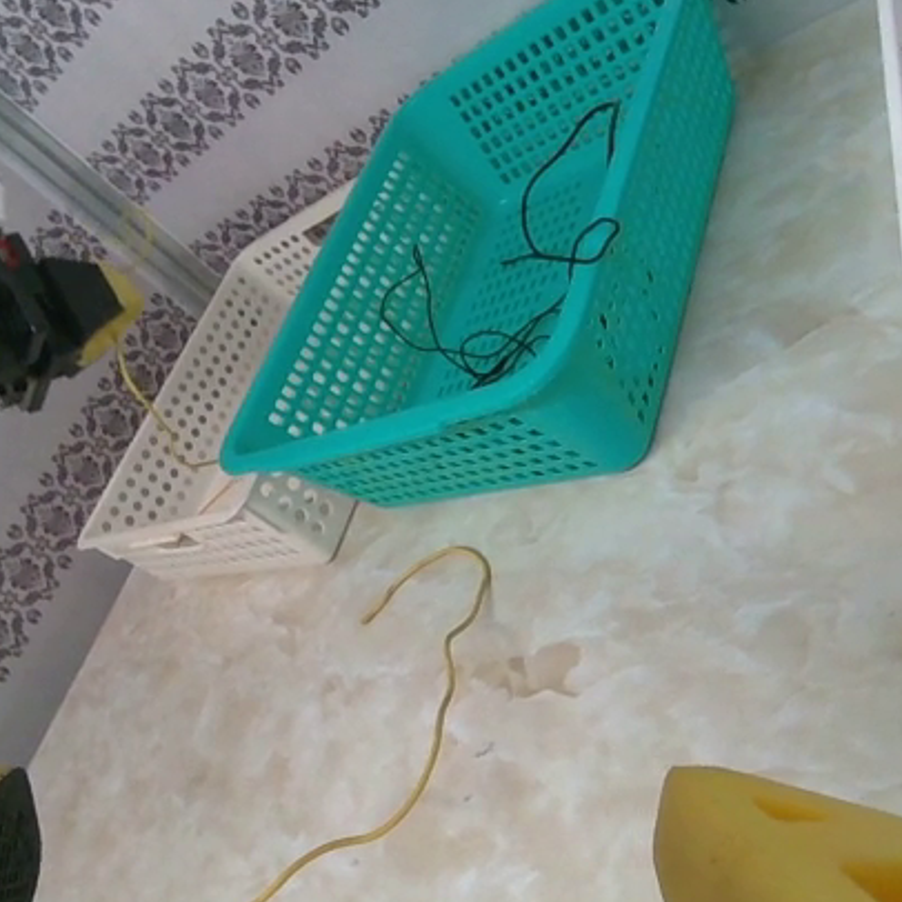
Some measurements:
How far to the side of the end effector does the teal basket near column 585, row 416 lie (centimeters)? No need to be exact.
Around 11cm to the right.
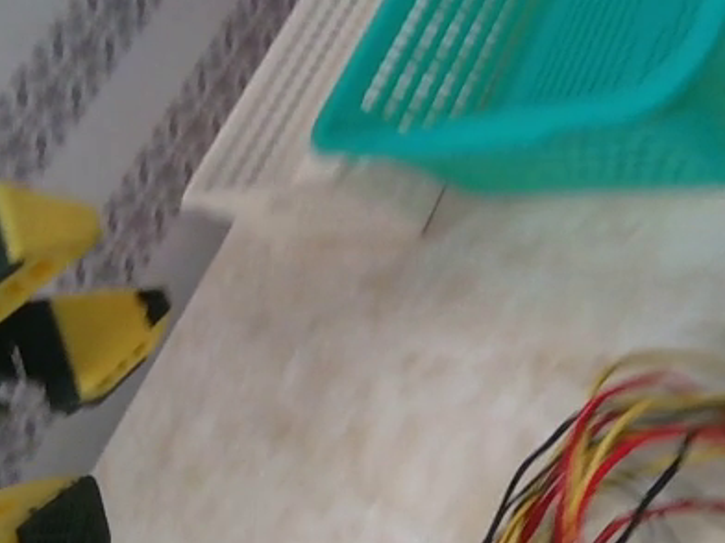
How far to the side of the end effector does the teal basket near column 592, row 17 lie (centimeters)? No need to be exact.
Around 11cm to the right.
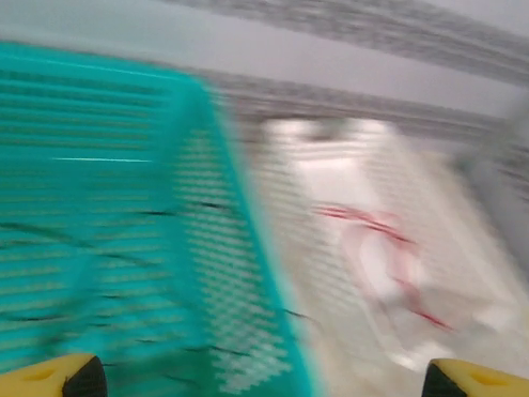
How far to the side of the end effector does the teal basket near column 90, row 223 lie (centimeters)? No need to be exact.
Around 17cm to the left.
